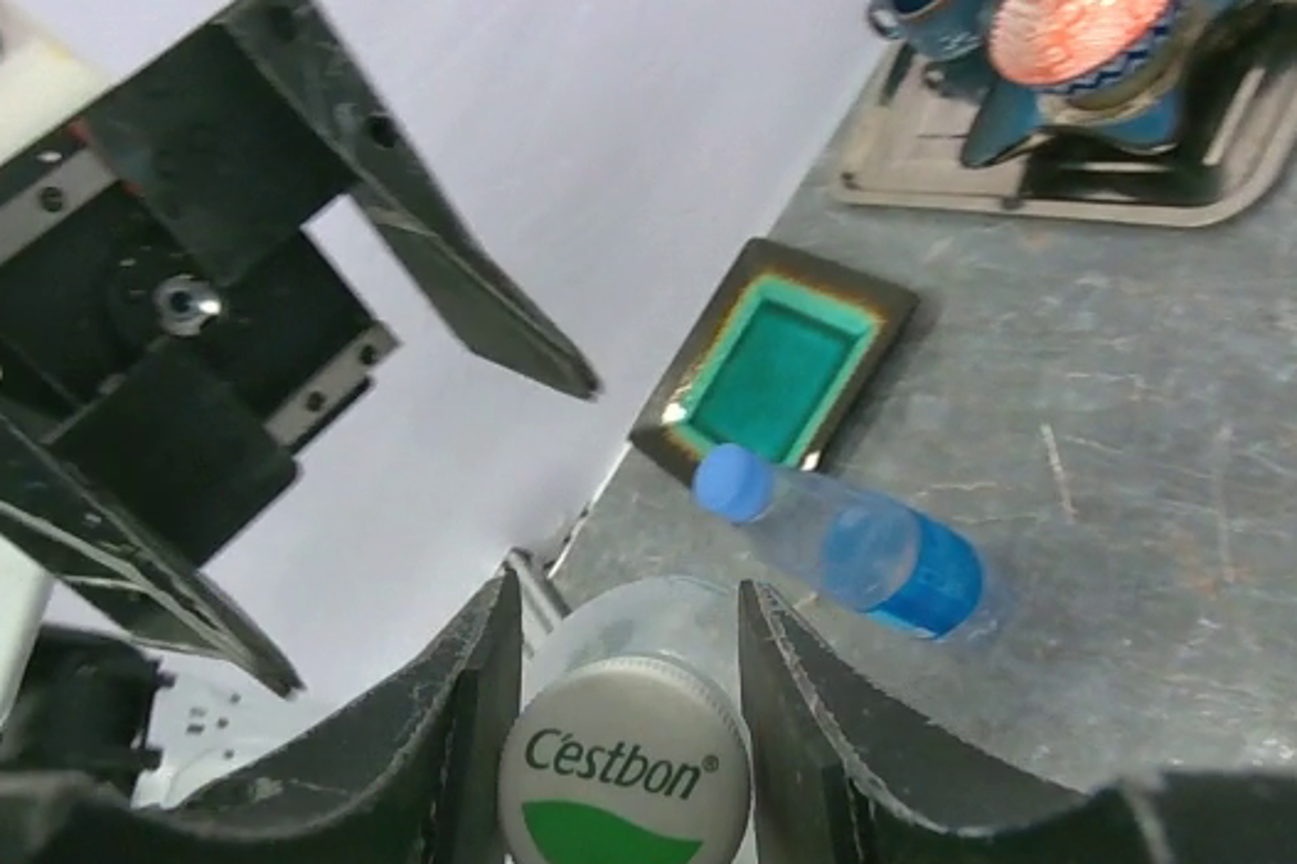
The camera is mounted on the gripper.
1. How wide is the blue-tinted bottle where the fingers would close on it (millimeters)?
about 55 mm
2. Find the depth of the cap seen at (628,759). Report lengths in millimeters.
about 117 mm
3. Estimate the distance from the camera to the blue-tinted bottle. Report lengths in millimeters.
about 467 mm
